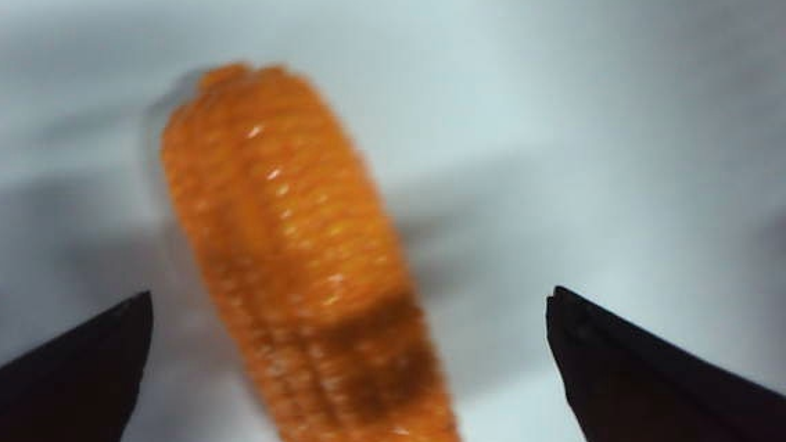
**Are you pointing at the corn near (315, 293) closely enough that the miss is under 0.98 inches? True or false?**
true

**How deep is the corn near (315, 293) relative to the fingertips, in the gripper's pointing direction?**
2.0 centimetres

